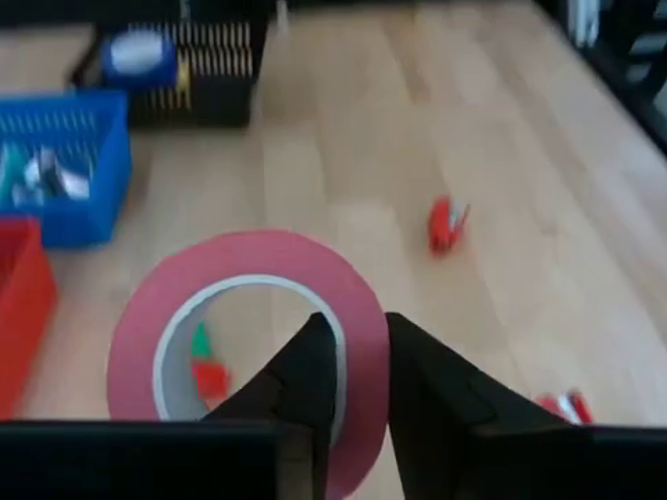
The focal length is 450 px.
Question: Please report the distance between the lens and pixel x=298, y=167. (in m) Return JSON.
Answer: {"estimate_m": 0.371}

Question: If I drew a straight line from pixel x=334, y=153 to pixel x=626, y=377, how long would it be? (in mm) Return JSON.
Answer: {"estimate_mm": 258}

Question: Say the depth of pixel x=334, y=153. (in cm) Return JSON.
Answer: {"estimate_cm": 38.2}

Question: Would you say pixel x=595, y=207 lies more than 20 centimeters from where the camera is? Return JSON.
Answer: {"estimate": true}

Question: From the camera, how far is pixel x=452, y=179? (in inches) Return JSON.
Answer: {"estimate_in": 14.4}

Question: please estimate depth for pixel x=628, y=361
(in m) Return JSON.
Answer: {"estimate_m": 0.274}

